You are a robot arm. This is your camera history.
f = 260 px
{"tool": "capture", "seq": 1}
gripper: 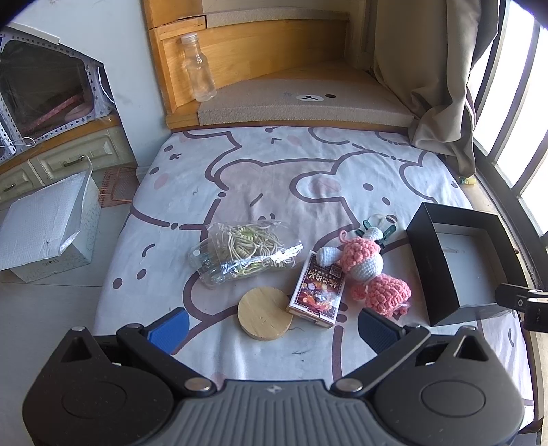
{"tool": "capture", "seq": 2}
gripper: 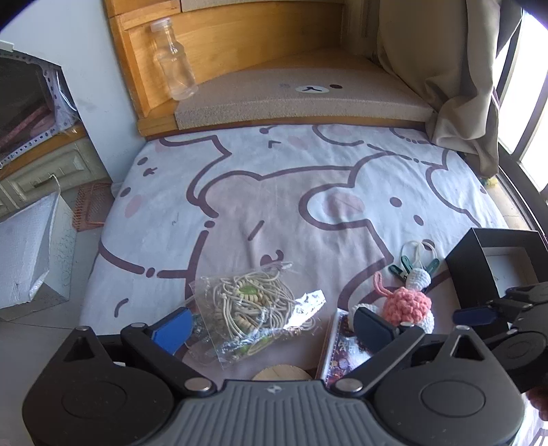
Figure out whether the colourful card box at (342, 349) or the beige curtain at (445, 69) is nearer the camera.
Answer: the colourful card box
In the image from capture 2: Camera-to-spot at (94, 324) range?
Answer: 10.0 inches
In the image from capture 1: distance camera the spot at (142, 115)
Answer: 20.5 inches
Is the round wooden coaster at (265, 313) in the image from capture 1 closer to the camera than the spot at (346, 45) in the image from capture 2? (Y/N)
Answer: Y
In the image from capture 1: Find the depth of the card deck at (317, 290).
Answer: 12.0 inches
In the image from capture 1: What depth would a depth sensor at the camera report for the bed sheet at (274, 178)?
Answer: 17.9 inches
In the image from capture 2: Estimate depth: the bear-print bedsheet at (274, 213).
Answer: 13.2 inches
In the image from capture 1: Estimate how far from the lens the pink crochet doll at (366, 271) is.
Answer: 11.5 inches
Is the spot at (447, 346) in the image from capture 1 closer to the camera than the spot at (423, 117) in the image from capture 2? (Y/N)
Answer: Y
